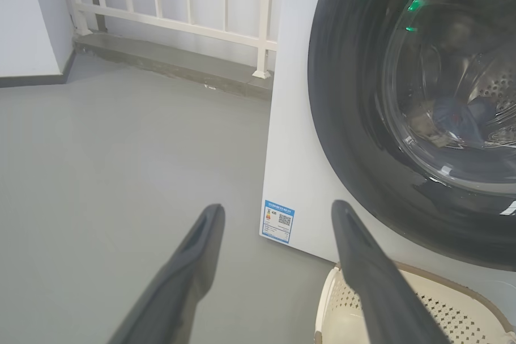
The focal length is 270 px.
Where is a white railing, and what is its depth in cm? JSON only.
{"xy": [188, 25], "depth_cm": 114.3}
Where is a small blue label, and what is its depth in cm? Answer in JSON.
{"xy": [277, 221], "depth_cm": 57.8}
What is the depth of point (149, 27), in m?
1.296
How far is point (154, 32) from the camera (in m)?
1.304
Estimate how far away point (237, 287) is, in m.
0.531
